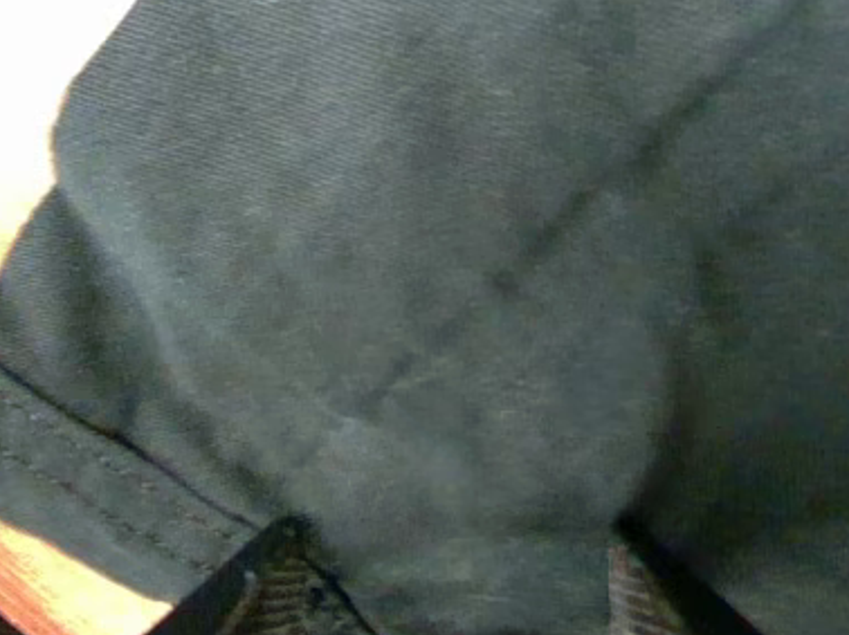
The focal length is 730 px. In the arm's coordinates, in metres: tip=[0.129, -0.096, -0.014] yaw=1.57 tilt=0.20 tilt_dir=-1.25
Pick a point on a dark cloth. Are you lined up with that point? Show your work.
Dark cloth: pixel (596, 207)
Spot straight below the gripper: (459, 556)
Error right in the image: about 0.013 m
Error up in the image: about 0.049 m
Image right, in the arm's axes = (cos(yaw), sin(yaw)) = (cos(1.57), sin(1.57)) = (0.001, 1.000)
Image up, in the arm's axes = (-sin(yaw), cos(yaw)) = (-1.000, 0.001)
Move = error right * image right + error up * image up = 0.013 * (0.001, 1.000) + 0.049 * (-1.000, 0.001) = (-0.049, 0.013) m
Target = tip + move = (0.129, -0.096) + (-0.049, 0.013) = (0.080, -0.083) m
Distance to move = sqrt((-0.049)^2 + 0.013^2) = 0.051 m
Lined up (within 0.02 m)? 0.051 >= 0.02, so no
